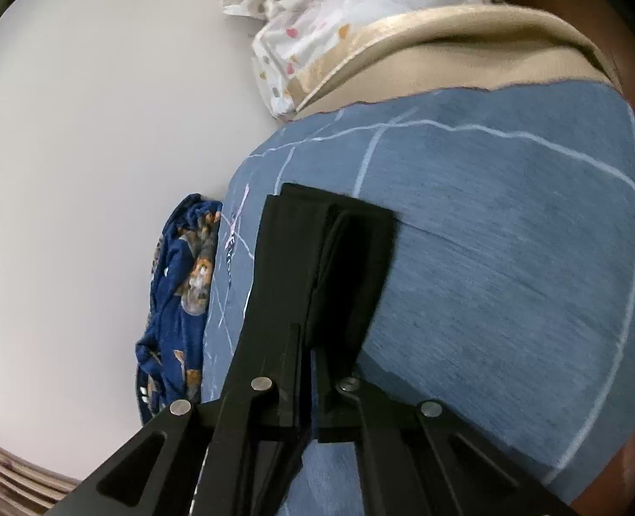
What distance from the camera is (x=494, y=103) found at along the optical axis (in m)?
0.077

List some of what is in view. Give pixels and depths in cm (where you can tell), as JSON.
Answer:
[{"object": "bedspread", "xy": [504, 252], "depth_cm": 6.2}, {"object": "pants", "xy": [354, 264], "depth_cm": 10.8}, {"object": "beige blanket", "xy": [461, 46]}]

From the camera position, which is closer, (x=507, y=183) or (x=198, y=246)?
(x=507, y=183)

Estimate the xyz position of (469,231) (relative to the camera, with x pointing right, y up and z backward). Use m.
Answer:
(0.048, 0.009, -0.074)

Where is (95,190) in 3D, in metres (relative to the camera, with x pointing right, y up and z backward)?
(-0.589, 0.186, -0.501)

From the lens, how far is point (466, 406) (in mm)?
61

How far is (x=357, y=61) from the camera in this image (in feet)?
0.879

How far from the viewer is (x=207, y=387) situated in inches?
18.18

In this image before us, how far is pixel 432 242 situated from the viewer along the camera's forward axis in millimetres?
85

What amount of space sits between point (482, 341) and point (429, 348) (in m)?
0.020

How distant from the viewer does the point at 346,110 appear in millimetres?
214

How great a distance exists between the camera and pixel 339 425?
0.063 m

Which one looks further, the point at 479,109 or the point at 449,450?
the point at 479,109

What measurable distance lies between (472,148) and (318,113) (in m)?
0.247

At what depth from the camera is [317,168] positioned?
0.173 m

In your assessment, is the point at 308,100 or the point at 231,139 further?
the point at 231,139

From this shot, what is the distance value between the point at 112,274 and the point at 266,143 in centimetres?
57.6

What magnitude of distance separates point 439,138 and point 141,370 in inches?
33.47
